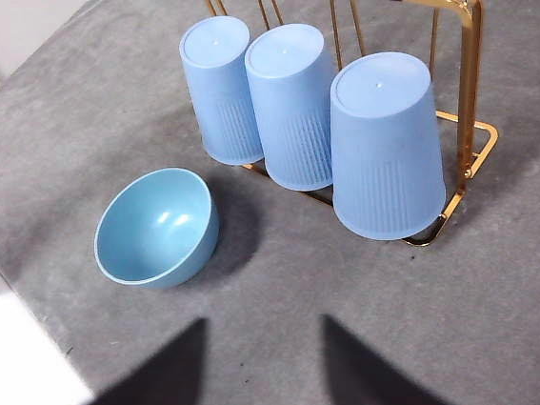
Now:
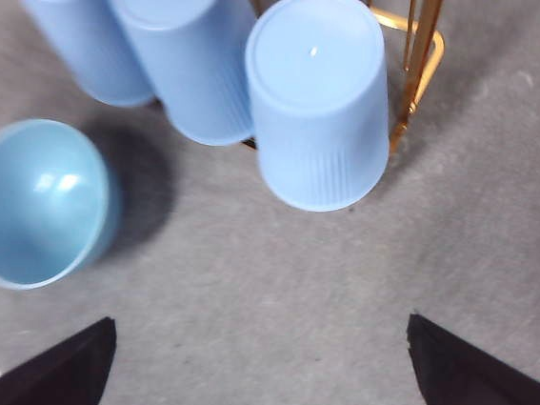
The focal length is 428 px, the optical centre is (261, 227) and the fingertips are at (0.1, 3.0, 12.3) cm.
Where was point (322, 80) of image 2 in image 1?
[384, 99]
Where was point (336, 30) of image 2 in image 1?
[397, 72]
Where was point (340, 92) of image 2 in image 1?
[396, 104]
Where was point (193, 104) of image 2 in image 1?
[289, 146]
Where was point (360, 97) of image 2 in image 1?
[412, 107]
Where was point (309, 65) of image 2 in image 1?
[375, 92]
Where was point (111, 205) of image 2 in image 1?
[210, 228]
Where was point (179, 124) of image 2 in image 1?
[272, 173]
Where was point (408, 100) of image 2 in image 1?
[461, 162]
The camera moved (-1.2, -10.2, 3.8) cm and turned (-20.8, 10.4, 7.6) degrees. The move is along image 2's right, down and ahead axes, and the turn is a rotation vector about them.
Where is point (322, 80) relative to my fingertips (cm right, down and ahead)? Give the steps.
Same point in image 1: (384, 99)
Lens distortion: small
Corrected for the turn = (384, 99) rotated by (20.8, -10.4, -7.6) degrees = (287, -106)
Disparity in y = -106 - 80 = -186 px
Pixels from centre = -106 - 227 = -333 px
Depth = (focal length * move down - pixels from centre * move ahead) / disparity = (428 * (-10.2) - (-333) * 3.8) / (-186) = (-4365.6 - (-1265.4)) / (-186) = -3100.2 / (-186) = 16.7 cm
Right of the camera = (x - centre x) * depth / focal length = (322 - 261) * 16.7 / 428 = 2.4 cm
Down from the camera = (y - centre y) * depth / focal length = (80 - 227) * 16.7 / 428 = -5.7 cm
From the fingertips = (right, down, depth) - fingertips = (2.4, -5.7, 16.7) - (0.1, 3.0, 12.3) = (2.3, -8.7, 4.4) cm
Between the fingers? no
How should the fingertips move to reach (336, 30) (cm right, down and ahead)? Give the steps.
Same point in image 1: (397, 72)
Lens distortion: small
Corrected for the turn = (397, 72) rotated by (20.8, -10.4, -7.6) degrees = (300, -145)
Disparity in y = -145 - 30 = -175 px
Pixels from centre = -145 - 227 = -372 px
Depth = (focal length * move down - pixels from centre * move ahead) / disparity = (428 * (-10.2) - (-372) * 3.8) / (-175) = (-4365.6 - (-1413.6)) / (-175) = -2952 / (-175) = 16.9 cm
Right of the camera = (x - centre x) * depth / focal length = (336 - 261) * 16.9 / 428 = 3.0 cm
Down from the camera = (y - centre y) * depth / focal length = (30 - 227) * 16.9 / 428 = -7.8 cm
From the fingertips = (right, down, depth) - fingertips = (3.0, -7.8, 16.9) - (0.1, 3.0, 12.3) = (2.9, -10.8, 4.6) cm
Between the fingers? no
